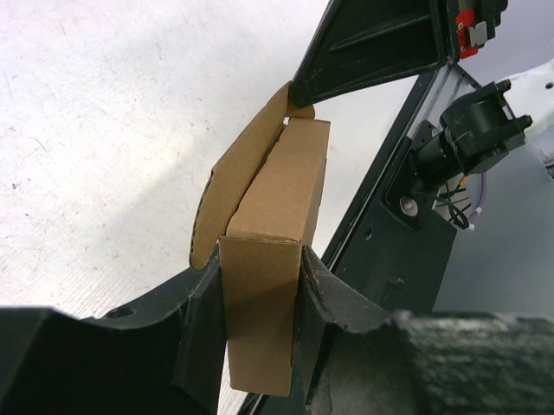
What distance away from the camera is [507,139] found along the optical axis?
35.2 centimetres

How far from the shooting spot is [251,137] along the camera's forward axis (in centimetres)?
14.1

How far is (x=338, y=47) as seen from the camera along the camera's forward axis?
0.568 feet

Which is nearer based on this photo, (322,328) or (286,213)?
(322,328)

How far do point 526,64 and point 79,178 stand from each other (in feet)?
2.396

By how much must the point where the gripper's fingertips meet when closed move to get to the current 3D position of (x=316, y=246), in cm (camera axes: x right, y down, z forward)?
(5.1, 2.2, 23.2)

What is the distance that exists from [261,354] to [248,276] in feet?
0.122

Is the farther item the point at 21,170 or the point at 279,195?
the point at 21,170

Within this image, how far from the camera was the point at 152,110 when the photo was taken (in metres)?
0.368

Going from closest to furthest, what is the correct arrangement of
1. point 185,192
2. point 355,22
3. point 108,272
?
point 355,22 → point 108,272 → point 185,192

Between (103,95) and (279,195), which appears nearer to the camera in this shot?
(279,195)

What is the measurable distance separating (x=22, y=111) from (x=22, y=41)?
0.084m

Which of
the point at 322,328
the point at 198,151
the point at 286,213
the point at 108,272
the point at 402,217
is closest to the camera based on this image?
the point at 322,328

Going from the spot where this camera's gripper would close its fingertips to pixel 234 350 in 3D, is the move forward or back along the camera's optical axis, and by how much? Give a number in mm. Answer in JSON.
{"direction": "back", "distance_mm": 23}

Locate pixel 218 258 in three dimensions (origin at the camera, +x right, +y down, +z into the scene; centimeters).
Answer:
(-2.0, 1.6, 11.8)

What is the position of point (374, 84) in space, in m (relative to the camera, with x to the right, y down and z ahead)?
(0.052, -0.067, 0.178)

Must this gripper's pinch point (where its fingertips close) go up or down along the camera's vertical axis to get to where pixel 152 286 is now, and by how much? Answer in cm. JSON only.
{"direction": "down", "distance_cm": 5.0}

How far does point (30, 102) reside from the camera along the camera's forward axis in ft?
1.050

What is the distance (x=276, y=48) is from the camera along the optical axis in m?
0.482

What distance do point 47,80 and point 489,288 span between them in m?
0.588

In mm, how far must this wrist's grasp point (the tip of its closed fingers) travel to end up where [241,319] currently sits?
38

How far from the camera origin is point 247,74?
0.440 metres

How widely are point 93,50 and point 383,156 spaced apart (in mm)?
384

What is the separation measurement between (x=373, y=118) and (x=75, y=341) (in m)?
0.519

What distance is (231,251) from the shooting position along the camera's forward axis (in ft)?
0.345

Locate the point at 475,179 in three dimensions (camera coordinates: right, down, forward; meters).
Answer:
(0.325, -0.052, 0.547)

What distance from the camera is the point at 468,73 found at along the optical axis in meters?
0.662
